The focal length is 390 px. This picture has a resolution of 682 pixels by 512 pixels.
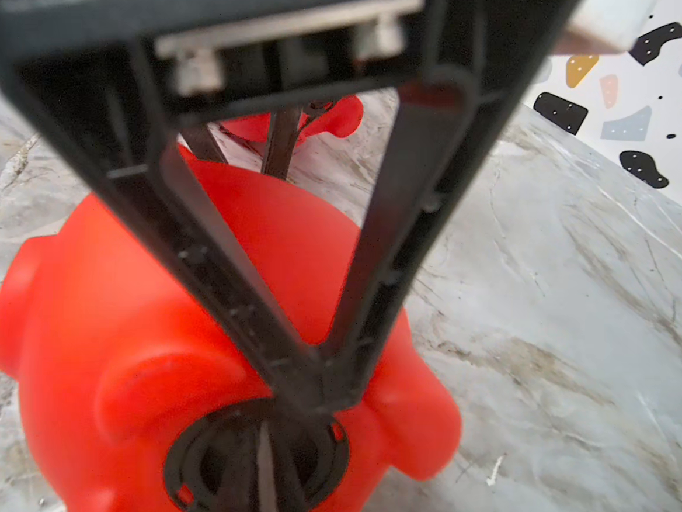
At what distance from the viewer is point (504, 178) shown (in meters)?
0.377

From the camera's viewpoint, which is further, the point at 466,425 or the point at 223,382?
the point at 466,425

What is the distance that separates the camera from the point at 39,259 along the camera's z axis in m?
0.086

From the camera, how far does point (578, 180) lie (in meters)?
0.423

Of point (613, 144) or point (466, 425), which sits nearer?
point (466, 425)

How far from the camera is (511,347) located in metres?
0.252

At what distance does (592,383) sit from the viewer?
25.9 cm

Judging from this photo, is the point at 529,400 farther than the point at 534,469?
Yes

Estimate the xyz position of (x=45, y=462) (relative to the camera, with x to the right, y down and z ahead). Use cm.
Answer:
(-6.8, 4.4, 8.2)

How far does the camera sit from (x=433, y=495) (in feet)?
0.596

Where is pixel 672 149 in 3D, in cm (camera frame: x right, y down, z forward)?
(33.3, -10.7, 48.0)

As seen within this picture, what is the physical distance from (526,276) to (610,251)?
0.341 feet

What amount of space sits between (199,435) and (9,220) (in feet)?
0.567

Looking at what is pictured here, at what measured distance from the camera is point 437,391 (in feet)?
0.299

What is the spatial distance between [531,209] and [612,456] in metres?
0.180

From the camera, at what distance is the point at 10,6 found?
0.087ft

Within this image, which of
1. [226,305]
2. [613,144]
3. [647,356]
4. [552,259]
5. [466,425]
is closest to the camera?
[226,305]

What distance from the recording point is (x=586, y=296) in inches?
12.13

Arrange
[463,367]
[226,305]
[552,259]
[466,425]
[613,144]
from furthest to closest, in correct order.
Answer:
[613,144] → [552,259] → [463,367] → [466,425] → [226,305]

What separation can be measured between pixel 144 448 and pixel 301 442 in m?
0.035

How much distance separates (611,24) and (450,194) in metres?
0.077

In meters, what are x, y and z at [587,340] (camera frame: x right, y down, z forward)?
(0.143, 0.045, 0.280)
